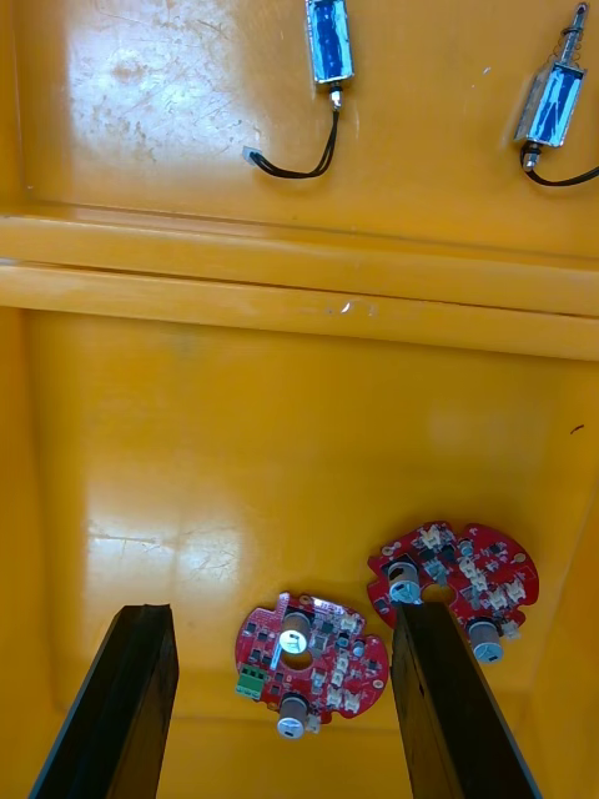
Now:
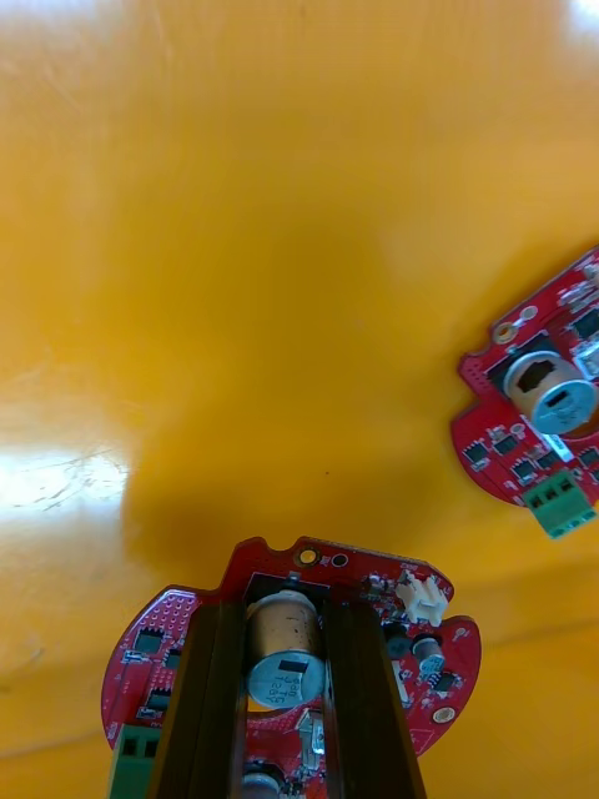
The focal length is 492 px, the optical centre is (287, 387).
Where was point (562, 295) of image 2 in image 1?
[412, 540]
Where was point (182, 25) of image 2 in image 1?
[264, 435]
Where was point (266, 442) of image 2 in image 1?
[276, 577]
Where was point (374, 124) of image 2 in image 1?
[331, 466]
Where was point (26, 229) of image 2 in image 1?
[201, 485]
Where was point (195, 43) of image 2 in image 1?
[268, 439]
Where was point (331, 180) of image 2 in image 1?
[313, 482]
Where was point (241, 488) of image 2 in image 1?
[263, 596]
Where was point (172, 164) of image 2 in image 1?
[254, 472]
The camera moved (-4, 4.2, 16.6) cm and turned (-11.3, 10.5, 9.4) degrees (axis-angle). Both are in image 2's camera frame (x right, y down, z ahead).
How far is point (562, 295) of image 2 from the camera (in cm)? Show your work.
In image 1: (412, 540)
Lens distortion: small
Corrected for the turn = (412, 540) rotated by (11.3, -10.5, -9.4) degrees = (331, 422)
Parallax in x = 331 - 562 = -231 px
Pixels from centre = 331 - 287 = 44 px
Depth = (focal length × move right - pixels from centre × move ahead) / parallax = (492 × (-4) - 44 × 16.6) / (-231) = (-1968 - 730.4) / (-231) = -2698.4 / (-231) = 11.7 cm
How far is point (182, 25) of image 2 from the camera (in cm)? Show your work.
In image 1: (264, 435)
Lens distortion: small
Corrected for the turn = (264, 435) rotated by (11.3, -10.5, -9.4) degrees = (172, 349)
Parallax in y = 349 - 25 = 324 px
Pixels from centre = 349 - 387 = -38 px
Depth = (focal length × move down - pixels from centre × move ahead) / parallax = (492 × 4.2 - (-38) × 16.6) / 324 = (2066.4 - (-630.8)) / 324 = 2697.2 / 324 = 8.3 cm
